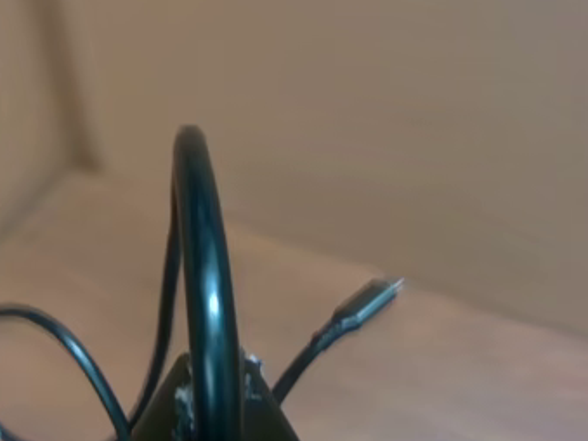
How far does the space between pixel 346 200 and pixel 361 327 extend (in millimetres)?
147

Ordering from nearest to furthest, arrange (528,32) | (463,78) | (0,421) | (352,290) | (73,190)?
(528,32) < (463,78) < (0,421) < (352,290) < (73,190)

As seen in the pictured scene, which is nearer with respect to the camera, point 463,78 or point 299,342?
point 463,78

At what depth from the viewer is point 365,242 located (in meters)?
0.710

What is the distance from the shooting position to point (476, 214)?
0.620 meters

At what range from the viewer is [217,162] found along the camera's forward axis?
0.717 meters

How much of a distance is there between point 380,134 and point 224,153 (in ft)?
0.674

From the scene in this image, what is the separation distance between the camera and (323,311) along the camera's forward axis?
26.92 inches

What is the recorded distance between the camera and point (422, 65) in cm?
52.7

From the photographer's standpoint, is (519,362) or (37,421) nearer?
(37,421)

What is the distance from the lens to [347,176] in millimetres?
650

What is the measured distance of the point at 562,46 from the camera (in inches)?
18.59

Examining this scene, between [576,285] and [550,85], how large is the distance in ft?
0.788

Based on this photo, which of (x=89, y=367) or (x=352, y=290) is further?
(x=352, y=290)

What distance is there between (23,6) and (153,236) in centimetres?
33.9

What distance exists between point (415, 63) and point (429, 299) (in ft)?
0.986

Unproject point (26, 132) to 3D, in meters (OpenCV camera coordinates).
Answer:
(-0.367, -0.120, 0.731)

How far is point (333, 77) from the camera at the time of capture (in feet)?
1.870

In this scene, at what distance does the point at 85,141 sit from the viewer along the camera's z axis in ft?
2.616

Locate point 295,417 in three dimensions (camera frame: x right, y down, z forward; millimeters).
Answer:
(0, 201, 594)

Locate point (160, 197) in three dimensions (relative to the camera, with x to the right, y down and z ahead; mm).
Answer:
(-195, -34, 803)

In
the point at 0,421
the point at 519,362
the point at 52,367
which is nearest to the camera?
the point at 0,421

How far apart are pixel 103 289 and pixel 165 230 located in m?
0.119
